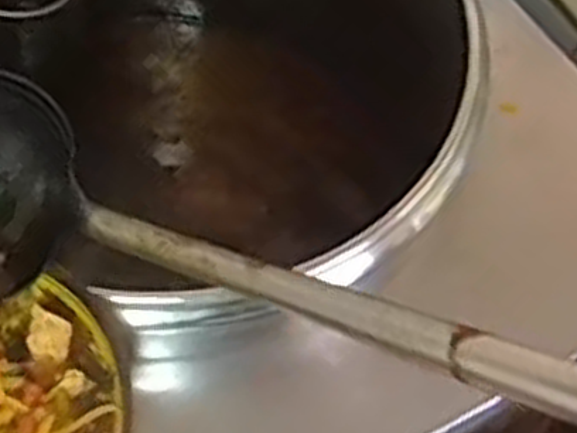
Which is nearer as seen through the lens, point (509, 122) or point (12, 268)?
point (12, 268)

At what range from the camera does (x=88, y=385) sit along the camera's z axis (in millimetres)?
631

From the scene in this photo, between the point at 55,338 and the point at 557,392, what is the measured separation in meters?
0.298

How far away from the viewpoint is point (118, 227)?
21.96 inches

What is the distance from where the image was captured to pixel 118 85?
1.085 m

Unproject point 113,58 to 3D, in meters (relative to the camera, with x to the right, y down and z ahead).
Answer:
(-0.173, -0.156, 1.082)

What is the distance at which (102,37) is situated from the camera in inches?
42.33

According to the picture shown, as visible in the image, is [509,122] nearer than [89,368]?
No

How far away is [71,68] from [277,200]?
0.789 feet

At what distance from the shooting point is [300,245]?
42.60 inches

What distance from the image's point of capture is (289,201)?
3.561 feet

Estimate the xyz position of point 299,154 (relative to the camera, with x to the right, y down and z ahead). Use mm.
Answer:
(10, -60, 1092)

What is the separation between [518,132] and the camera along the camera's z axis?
2.751 ft

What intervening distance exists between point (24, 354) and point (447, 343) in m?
0.271

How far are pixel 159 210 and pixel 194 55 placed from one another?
0.160 metres

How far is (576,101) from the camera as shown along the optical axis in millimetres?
852

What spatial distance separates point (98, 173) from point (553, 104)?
0.434 m

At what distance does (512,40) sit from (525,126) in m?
0.070

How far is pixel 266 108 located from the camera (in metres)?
1.094

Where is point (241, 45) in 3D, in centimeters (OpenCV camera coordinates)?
(-4.7, -16.9, 109.3)
